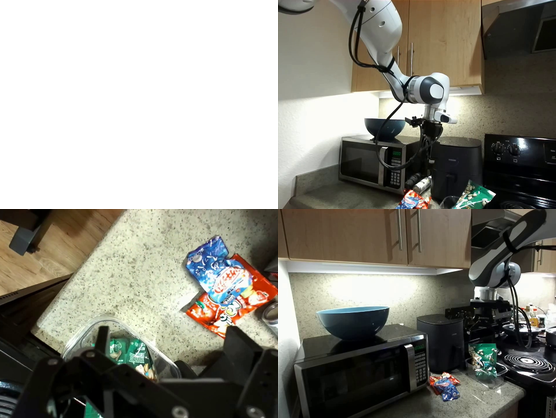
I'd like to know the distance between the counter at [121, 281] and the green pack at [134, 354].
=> ~132 millimeters
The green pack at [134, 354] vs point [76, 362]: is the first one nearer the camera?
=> No
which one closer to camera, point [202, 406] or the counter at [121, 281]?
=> Point [202, 406]
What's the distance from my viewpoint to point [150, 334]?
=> ~417 millimeters
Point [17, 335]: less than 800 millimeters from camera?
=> Yes
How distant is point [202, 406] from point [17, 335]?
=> ~355 millimeters
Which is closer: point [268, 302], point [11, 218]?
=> Point [268, 302]
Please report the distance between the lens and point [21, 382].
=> ~341 millimeters
